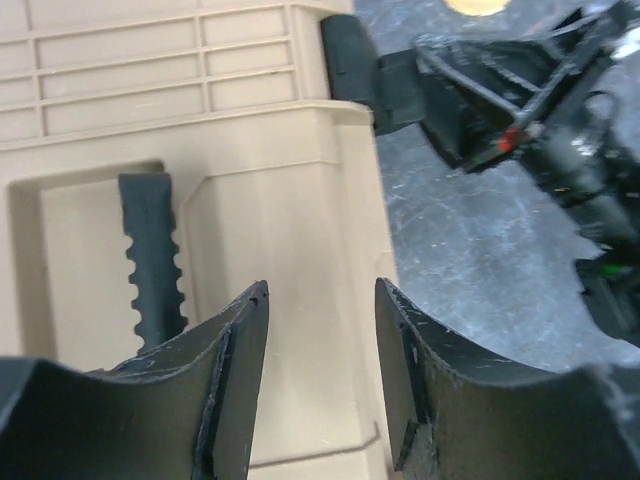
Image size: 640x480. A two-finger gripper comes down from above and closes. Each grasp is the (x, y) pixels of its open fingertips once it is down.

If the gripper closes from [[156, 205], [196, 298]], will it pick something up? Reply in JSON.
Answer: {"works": false, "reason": "too_narrow"}

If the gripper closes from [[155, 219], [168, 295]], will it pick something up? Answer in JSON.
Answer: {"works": false, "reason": "too_narrow"}

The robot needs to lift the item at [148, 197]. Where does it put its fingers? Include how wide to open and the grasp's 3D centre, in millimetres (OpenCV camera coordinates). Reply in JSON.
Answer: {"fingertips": [[121, 263], [234, 244]], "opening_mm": 55, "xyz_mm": [-69, 6, 181]}

